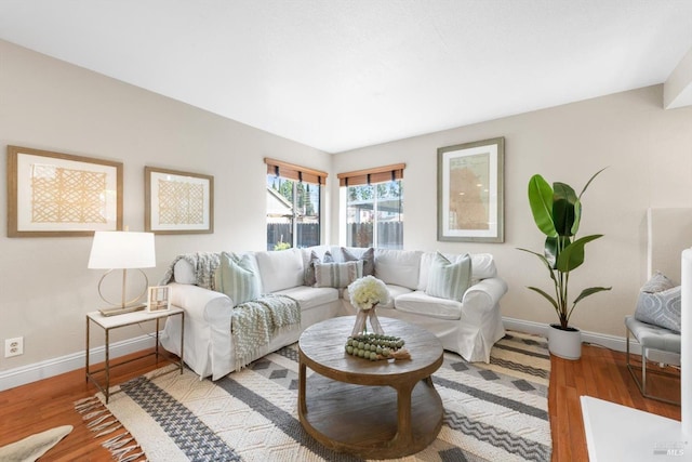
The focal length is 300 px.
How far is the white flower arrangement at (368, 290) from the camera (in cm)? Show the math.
Endpoints: (347, 292), (389, 292)
Real size: about 26.8 cm
Size in pixels = 389 - 347 = 42 px
Distance from the camera = focal length * real size / size in pixels = 300 * 26.8 / 42 = 191.4 cm
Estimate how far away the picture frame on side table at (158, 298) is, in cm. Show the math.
Endpoints: (158, 285), (158, 311)
Real size: about 20.5 cm
Size in pixels = 311 - 285 = 26 px
Distance from the camera = focal length * real size / size in pixels = 300 * 20.5 / 26 = 236.5 cm
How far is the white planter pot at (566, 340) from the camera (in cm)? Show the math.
Endpoints: (569, 327), (569, 360)
Real size: about 28.6 cm
Size in pixels = 360 - 327 = 33 px
Distance from the camera = focal length * real size / size in pixels = 300 * 28.6 / 33 = 260.0 cm
